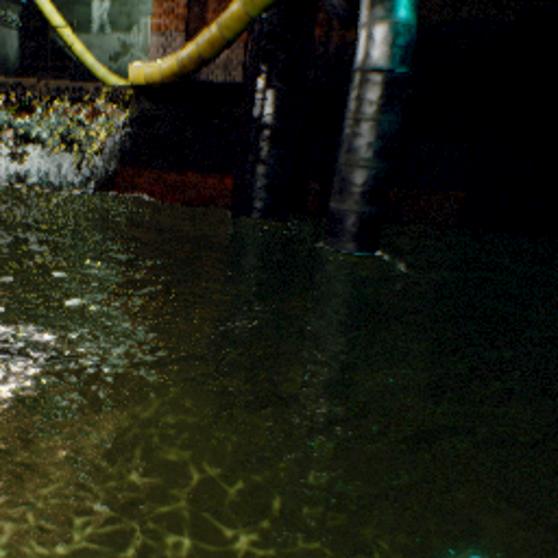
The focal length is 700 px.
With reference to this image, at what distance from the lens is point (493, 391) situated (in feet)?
41.1

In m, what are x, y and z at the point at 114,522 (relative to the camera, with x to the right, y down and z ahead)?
(-2.20, 3.28, 8.89)

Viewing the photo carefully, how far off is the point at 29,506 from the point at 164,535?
73.4 inches

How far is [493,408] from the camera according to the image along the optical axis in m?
12.6

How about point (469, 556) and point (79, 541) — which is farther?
point (469, 556)

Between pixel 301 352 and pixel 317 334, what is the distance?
318cm

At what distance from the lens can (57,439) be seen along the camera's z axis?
34.7 feet

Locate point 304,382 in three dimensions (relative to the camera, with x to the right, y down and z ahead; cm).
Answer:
(25, 136, 919)

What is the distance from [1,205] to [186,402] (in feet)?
15.1

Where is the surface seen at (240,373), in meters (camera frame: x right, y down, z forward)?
(-0.66, 1.52, 11.00)

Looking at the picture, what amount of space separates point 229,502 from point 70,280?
4.62 meters

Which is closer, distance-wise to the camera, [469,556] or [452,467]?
[469,556]

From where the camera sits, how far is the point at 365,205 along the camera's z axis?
27.9 ft

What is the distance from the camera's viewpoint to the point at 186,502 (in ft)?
32.5

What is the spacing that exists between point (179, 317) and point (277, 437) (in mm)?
2557

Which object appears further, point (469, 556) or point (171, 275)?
point (171, 275)

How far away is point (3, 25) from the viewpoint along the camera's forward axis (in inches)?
631

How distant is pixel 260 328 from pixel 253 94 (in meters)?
3.46

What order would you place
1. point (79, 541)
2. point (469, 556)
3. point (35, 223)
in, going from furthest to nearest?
point (35, 223)
point (469, 556)
point (79, 541)

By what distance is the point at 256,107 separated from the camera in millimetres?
10279

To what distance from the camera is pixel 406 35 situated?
8190 millimetres

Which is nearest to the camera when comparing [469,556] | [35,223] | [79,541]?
[79,541]

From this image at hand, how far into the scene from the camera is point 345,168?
8.49 m
